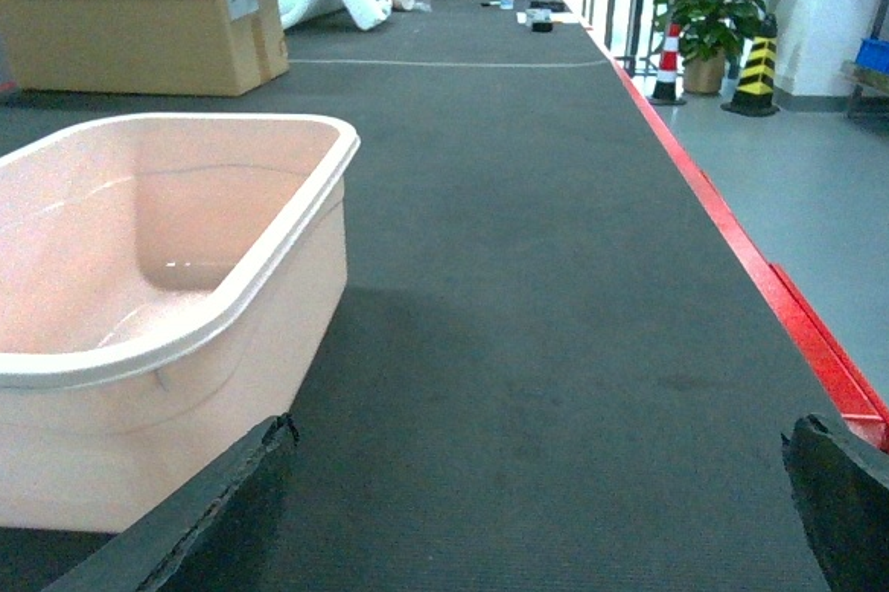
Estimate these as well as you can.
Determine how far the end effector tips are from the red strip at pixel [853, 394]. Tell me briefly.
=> That's about 43.1 cm.
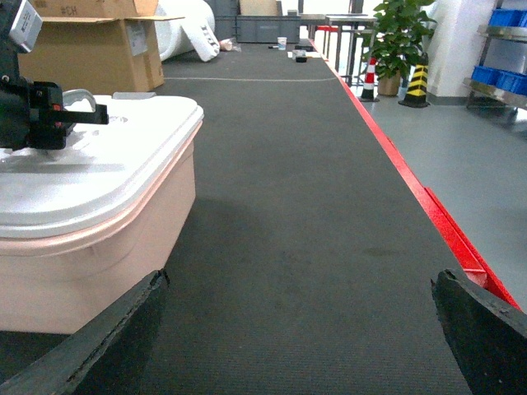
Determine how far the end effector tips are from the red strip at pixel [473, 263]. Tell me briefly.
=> That's about 42.5 cm.
